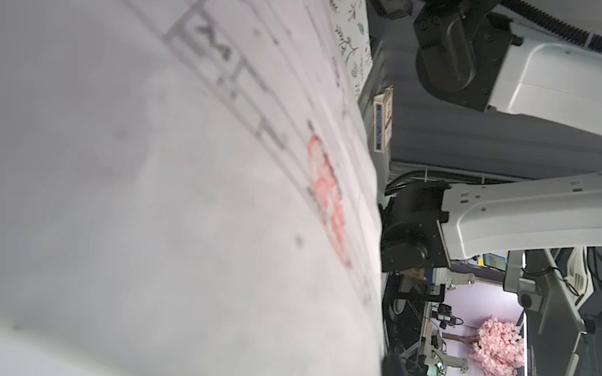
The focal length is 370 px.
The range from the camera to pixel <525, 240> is 32.0 cm.
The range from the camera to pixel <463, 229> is 34.3 cm.
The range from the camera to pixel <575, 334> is 56.2 cm.
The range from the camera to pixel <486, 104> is 26.2 cm.
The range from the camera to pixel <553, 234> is 30.5 cm.
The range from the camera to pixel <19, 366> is 16.5 cm.
